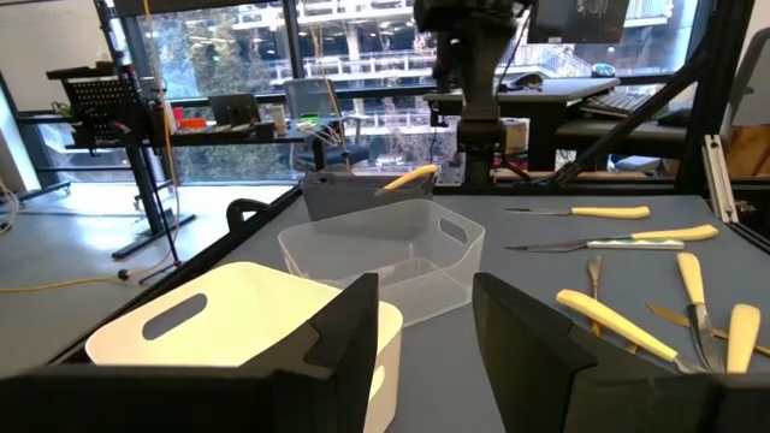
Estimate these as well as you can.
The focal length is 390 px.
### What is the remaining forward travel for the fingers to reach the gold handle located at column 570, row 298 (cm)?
24.3 cm

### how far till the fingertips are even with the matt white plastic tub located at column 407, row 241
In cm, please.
37.9 cm

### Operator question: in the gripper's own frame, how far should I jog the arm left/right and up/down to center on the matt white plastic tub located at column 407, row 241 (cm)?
1.3 cm right, 14.6 cm down

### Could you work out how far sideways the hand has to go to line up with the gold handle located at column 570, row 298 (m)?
0.172 m right

